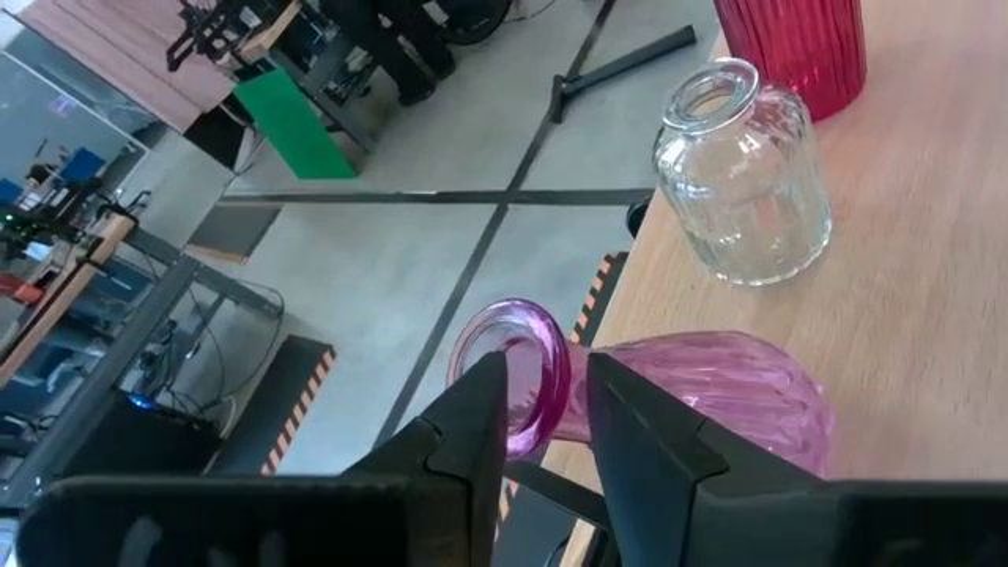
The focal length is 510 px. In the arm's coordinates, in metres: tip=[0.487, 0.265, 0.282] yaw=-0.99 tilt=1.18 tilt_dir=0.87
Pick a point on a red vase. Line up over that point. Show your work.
Red vase: pixel (796, 48)
Going straight down, the gripper lands at: (554, 376)
Offset right in the image ~ 0.099 m
Offset up in the image ~ 0.187 m
Image right, in the arm's axes = (cos(yaw), sin(yaw)) = (cos(-0.99), sin(-0.99)) = (0.549, -0.836)
Image up, in the arm's axes = (-sin(yaw), cos(yaw)) = (0.836, 0.549)
Move = offset right * image right + offset up * image up = 0.099 * (0.549, -0.836) + 0.187 * (0.836, 0.549) = (0.211, 0.020) m
New position = tip + move = (0.487, 0.265) + (0.211, 0.020) = (0.698, 0.285) m
Length of the move = sqrt(0.211**2 + 0.020**2) = 0.212 m
Lined up to begin with (within 0.02 m)? 0.212 >= 0.02, so no
